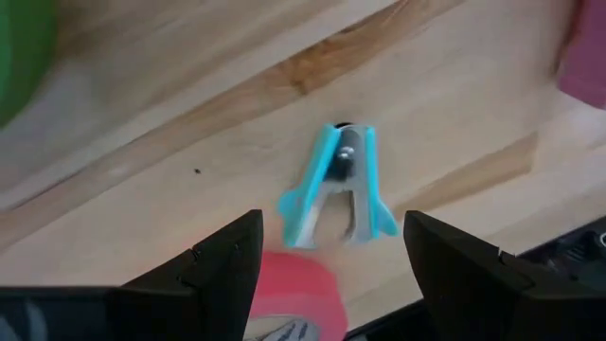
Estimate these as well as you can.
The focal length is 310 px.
In the wrist camera's image, what's the vertical gap between the teal staple remover and the gripper's pointing direction, in cm? A rough figure will do. 1 cm up.
Depth reading at the teal staple remover, in cm? A rough figure will do. 14 cm.
How far ahead of the fingertips, in the direction they point, is the pink roll at [297, 292], in cm? A rough figure will do. 3 cm.
Within 2 cm, is the end effector aimed at the pink roll at [297, 292]? Write 1 for yes and 0 for no. 0
